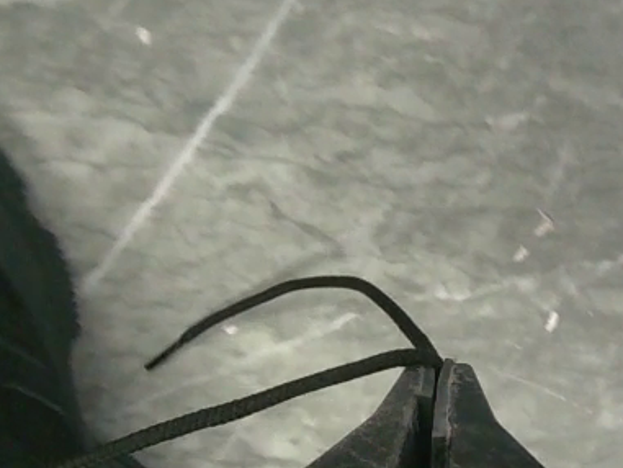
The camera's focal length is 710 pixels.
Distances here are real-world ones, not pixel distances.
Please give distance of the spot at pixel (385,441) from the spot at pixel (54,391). 155 millimetres
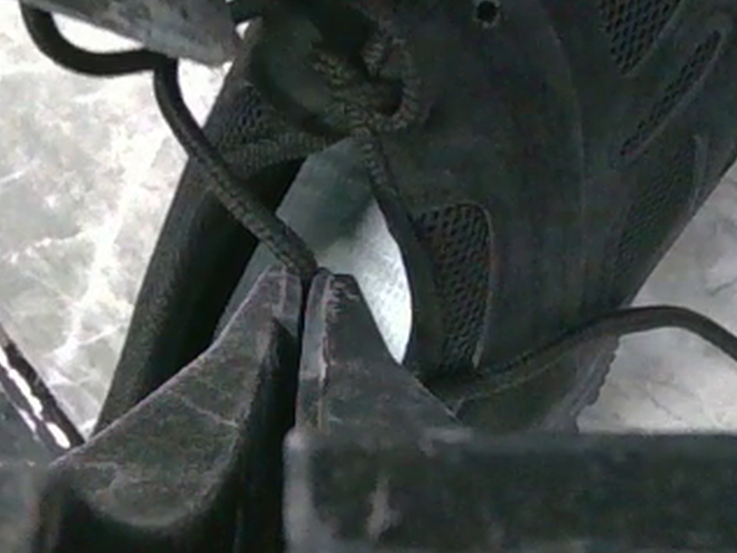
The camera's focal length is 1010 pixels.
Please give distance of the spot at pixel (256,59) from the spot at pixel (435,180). 35 millimetres
